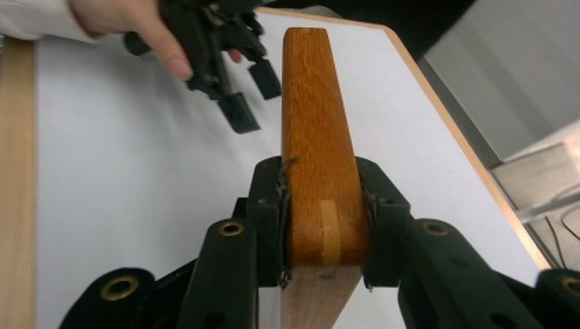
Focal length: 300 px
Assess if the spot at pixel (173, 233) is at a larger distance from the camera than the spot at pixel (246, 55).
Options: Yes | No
No
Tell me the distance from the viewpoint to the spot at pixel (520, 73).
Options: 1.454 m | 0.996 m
1.454 m
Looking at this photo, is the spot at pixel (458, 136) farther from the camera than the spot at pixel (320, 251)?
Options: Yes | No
Yes
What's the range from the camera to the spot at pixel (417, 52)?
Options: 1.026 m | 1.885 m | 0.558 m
1.885 m
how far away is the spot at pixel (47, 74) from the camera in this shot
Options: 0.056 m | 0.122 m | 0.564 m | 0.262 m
0.262 m
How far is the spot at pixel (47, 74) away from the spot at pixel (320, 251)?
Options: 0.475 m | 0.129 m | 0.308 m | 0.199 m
0.308 m
